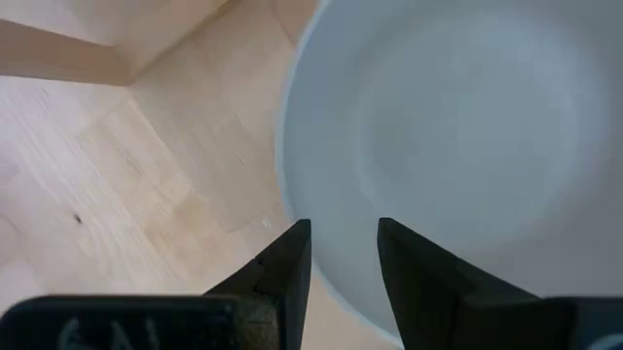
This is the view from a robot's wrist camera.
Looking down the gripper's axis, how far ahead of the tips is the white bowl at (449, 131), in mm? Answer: about 70 mm
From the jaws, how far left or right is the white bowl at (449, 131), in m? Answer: 0.062 m to the right
